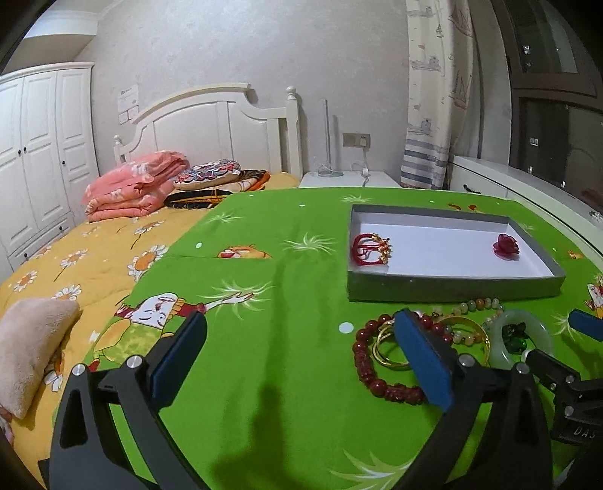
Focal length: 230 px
### Find the distance between the spot at x=415, y=176 and the camera.
a. 41.4 in b. 142.2 in c. 76.7 in d. 263.5 in
a

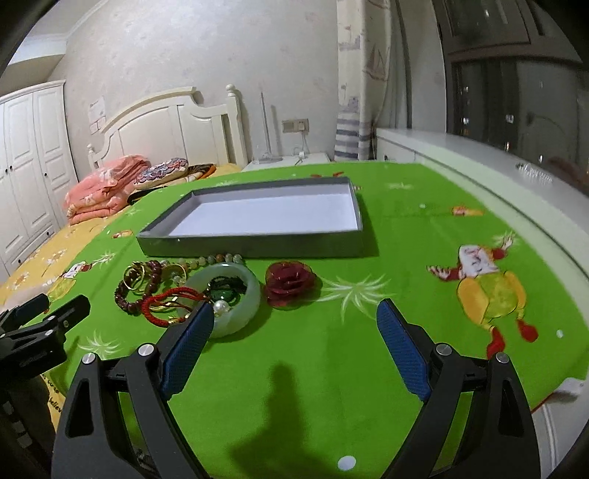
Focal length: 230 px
### Find the distance between the spot at x=458, y=238 and the camera.
a. 16.6 in b. 9.0 in
b

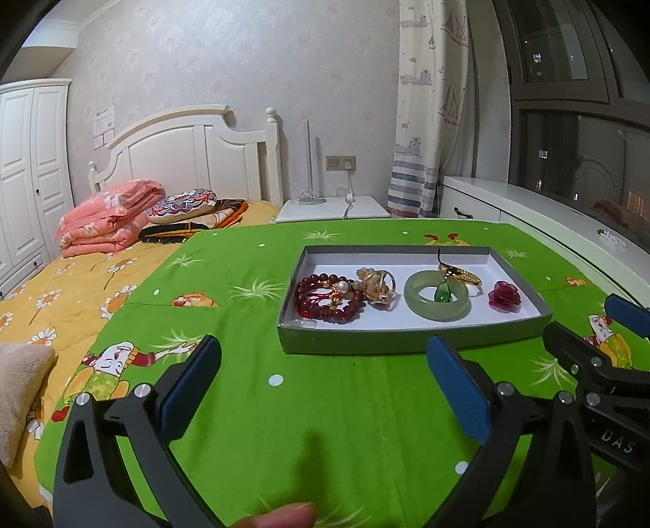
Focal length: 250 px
### Find the distance between the spot at x=293, y=72 and the camera.
a. 20.8 in b. 4.8 in c. 10.0 in d. 43.4 in
d

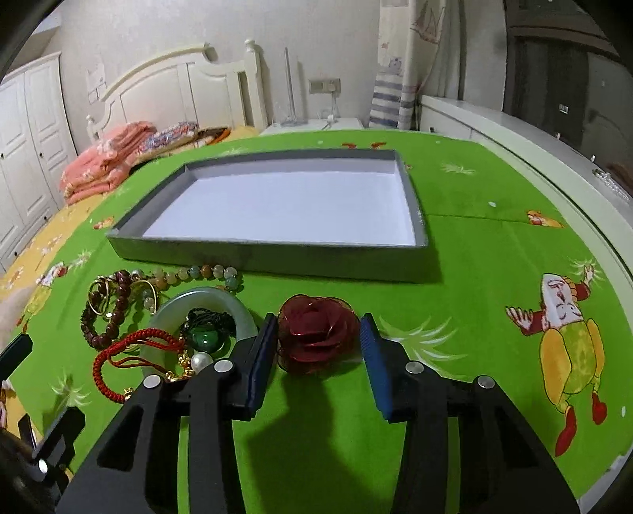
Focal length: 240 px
### Find the distance between the spot at x=180, y=263 and the camera.
a. 7.2 in b. 11.4 in
a

